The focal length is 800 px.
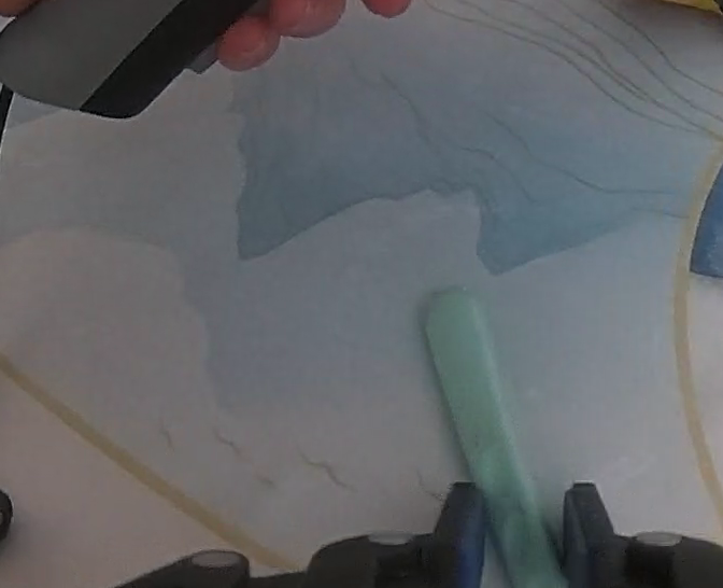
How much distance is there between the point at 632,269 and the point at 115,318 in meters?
0.138

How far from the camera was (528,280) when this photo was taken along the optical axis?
0.654 feet

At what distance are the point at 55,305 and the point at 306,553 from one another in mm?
105

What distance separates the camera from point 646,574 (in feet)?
0.302

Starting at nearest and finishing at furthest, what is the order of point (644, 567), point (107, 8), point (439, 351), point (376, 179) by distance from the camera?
point (644, 567)
point (107, 8)
point (439, 351)
point (376, 179)

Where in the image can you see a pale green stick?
(492, 436)

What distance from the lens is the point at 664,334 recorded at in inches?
7.27

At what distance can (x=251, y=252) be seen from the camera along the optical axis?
218 mm

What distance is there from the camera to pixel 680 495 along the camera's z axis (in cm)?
16.3

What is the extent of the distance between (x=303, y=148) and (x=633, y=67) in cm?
10.5

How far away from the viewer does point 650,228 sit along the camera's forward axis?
0.202m

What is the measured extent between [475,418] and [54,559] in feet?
0.357

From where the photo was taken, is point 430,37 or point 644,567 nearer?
point 644,567

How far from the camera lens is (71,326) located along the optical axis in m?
0.215

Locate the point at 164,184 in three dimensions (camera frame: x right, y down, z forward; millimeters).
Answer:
(-61, -33, 238)

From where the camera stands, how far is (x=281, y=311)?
20.6cm

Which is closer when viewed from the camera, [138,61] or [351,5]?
[138,61]

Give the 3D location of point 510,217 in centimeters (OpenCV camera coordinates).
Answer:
(3.9, -2.1, 21.1)
